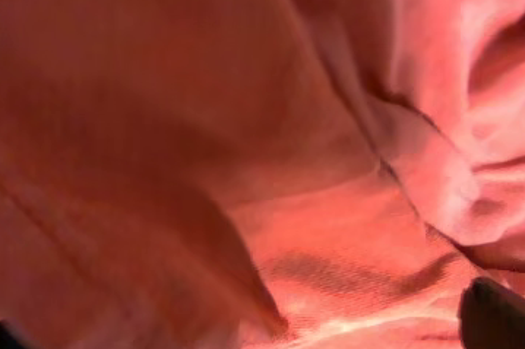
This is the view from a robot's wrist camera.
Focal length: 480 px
(1) Up or down, going by the wrist camera, to point the end effector at the cloth @ (249, 101)?
Solution: Up.
(2) Please report the left/right offset of the cloth @ (249, 101) from the gripper. Roughly is fine.
Solution: Left by 6mm.
(3) After a 20mm push forward along its pointing axis, is the end effector still shy of the cloth @ (249, 101)? Yes or no?
Solution: Yes.
